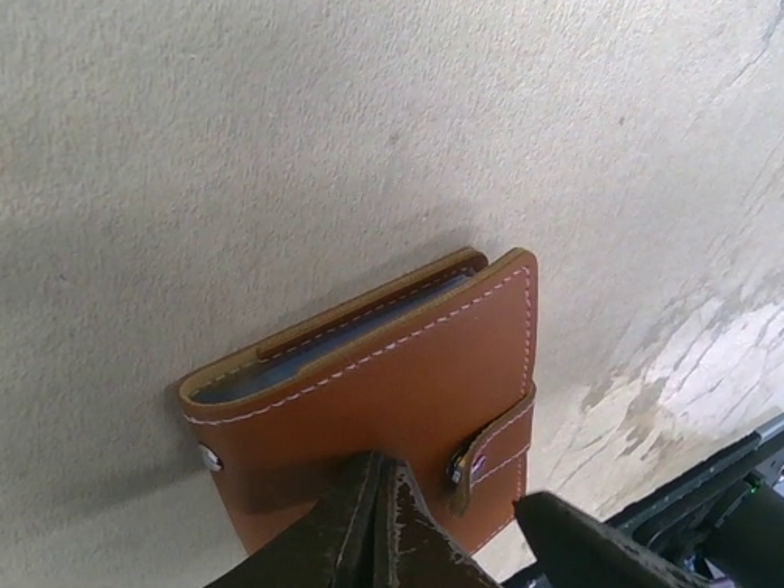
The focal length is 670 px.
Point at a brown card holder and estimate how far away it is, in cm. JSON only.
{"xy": [395, 377], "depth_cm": 13.5}
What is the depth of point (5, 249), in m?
0.092
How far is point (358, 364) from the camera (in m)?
0.128
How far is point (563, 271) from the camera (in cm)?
18.3
